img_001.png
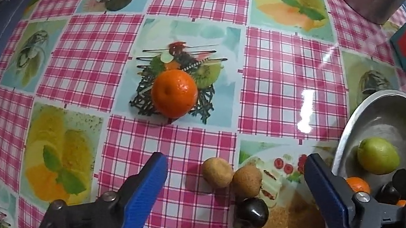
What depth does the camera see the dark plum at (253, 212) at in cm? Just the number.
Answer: 13.8
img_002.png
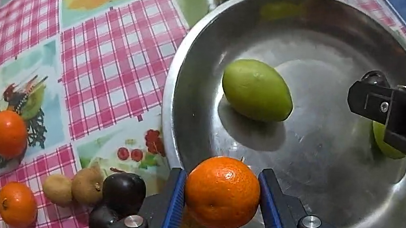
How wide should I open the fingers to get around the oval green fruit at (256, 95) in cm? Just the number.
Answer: 5.1
